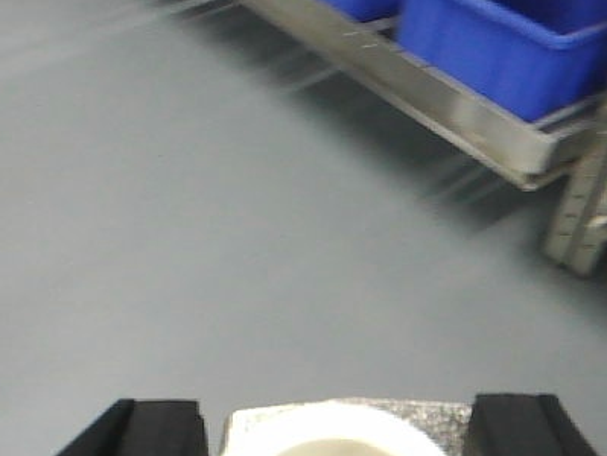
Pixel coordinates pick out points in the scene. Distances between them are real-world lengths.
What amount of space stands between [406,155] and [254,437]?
68.35 inches

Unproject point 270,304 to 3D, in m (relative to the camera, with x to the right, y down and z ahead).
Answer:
(-0.066, 0.151, 1.472)

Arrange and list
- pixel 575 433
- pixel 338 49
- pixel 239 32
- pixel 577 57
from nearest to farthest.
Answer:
pixel 575 433
pixel 577 57
pixel 338 49
pixel 239 32

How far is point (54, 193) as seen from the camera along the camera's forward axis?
5.436 feet

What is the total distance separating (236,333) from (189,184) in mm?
436

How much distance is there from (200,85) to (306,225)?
57.9 centimetres

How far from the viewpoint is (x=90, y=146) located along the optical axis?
178.2cm

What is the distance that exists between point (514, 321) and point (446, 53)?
0.541m

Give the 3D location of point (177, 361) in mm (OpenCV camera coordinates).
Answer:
(-229, 242, 1368)

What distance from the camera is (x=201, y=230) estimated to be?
5.271 feet

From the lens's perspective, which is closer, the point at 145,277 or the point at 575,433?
the point at 575,433

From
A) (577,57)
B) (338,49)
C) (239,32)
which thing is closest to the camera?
(577,57)

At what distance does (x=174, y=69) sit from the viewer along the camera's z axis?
202.7 cm

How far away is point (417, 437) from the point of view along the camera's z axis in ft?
0.378

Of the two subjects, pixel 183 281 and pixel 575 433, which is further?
pixel 183 281

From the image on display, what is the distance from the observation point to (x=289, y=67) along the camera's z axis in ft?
6.778

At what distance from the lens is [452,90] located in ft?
4.711

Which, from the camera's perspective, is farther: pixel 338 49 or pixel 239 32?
pixel 239 32

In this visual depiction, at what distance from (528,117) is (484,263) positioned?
13.73 inches

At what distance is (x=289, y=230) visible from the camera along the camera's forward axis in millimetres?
1619

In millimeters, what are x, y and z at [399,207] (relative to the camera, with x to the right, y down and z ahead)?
(216, -46, 1685)

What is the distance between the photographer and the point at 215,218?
5.365ft

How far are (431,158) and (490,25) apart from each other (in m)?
0.518
